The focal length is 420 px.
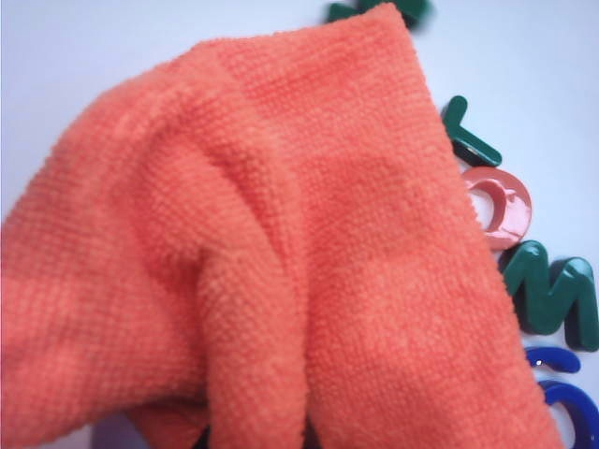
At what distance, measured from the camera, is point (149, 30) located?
0.380 ft

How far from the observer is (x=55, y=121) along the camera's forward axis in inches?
4.30

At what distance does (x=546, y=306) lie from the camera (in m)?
0.110

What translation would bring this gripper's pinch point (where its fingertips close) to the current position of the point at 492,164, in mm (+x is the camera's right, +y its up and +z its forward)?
(60, 53, 21)

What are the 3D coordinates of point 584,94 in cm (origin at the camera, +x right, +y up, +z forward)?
(8.1, 3.8, 12.4)

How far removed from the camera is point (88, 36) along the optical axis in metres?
0.114

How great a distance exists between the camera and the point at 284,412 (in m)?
0.074

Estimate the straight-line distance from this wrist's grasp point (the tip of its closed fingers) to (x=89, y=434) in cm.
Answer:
4.1

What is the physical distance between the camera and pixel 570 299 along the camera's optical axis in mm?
111

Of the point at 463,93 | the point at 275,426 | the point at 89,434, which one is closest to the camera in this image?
the point at 275,426

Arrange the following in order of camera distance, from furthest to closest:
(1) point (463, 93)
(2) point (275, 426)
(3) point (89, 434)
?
(1) point (463, 93), (3) point (89, 434), (2) point (275, 426)

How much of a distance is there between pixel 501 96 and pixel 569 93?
0.069 ft

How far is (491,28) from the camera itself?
0.412 feet

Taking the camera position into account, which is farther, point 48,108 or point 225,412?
point 48,108

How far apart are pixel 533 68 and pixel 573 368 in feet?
0.273

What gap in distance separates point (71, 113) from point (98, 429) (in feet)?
0.254

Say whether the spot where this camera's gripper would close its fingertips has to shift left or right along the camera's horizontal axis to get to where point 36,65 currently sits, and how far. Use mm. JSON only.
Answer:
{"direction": "left", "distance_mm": 61}

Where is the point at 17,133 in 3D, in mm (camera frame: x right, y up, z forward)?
(-72, 23, 107)

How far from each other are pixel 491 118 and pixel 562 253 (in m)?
0.041

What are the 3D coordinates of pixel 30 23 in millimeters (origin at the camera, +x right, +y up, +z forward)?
(-73, 53, 113)

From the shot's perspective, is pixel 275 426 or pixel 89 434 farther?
pixel 89 434

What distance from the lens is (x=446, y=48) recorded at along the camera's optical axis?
0.404ft

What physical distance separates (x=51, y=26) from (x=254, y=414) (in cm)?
11.1

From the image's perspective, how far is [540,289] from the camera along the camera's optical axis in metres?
0.111

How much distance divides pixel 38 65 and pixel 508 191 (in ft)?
0.422

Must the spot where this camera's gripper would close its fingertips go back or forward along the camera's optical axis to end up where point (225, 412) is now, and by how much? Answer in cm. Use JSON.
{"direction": "back", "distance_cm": 2.1}
